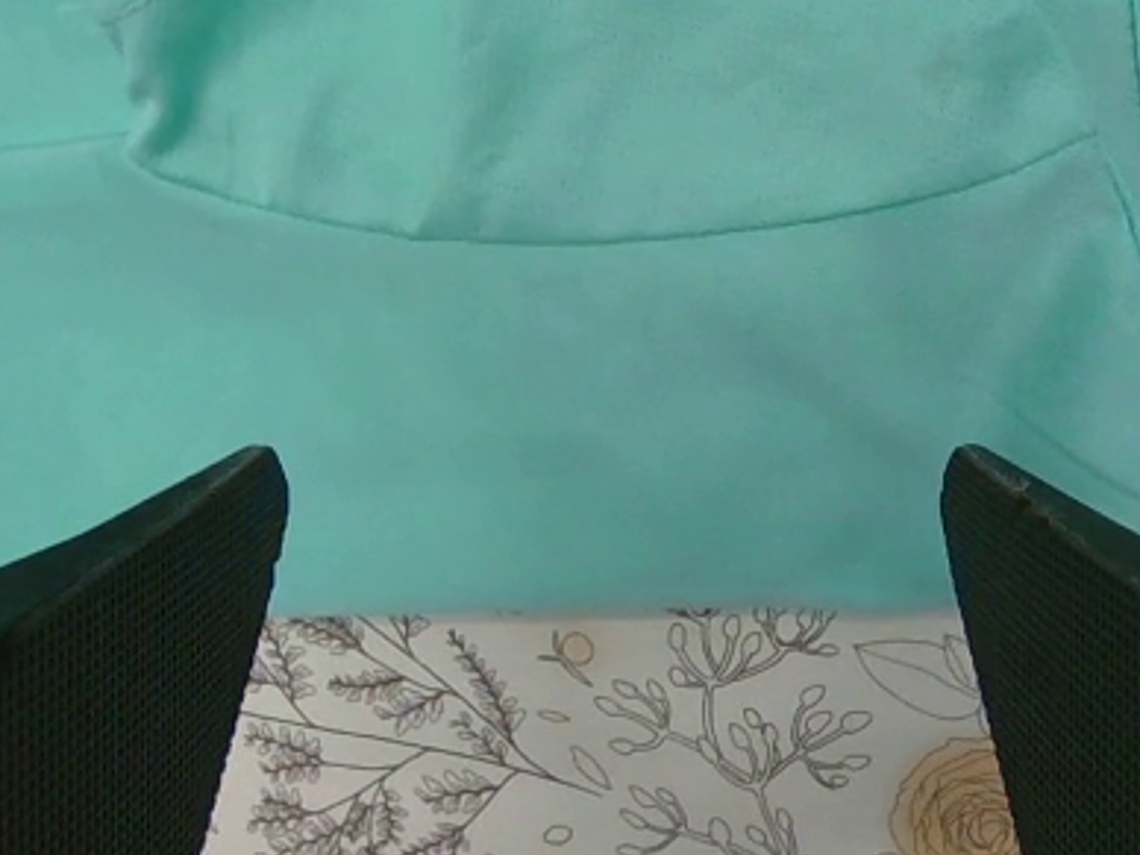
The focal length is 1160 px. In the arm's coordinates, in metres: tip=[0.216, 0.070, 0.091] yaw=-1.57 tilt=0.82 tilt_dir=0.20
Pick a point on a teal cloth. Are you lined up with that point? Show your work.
Teal cloth: pixel (674, 113)
Spot straight below the gripper: (705, 393)
Gap right in the image ~ -0.006 m
Gap up in the image ~ 0.055 m
Image right, in the arm's axes = (cos(yaw), sin(yaw)) = (cos(-1.57), sin(-1.57)) = (0.001, -1.000)
Image up, in the arm's axes = (-sin(yaw), cos(yaw)) = (1.000, 0.001)
Move = gap right * image right + gap up * image up = -0.006 * (0.001, -1.000) + 0.055 * (1.000, 0.001) = (0.055, 0.006) m
New position = tip + move = (0.216, 0.070) + (0.055, 0.006) = (0.271, 0.076) m
Distance to move = sqrt(0.055**2 + 0.006**2) = 0.055 m
Lined up (within 0.02 m)? 0.055 >= 0.02, so no
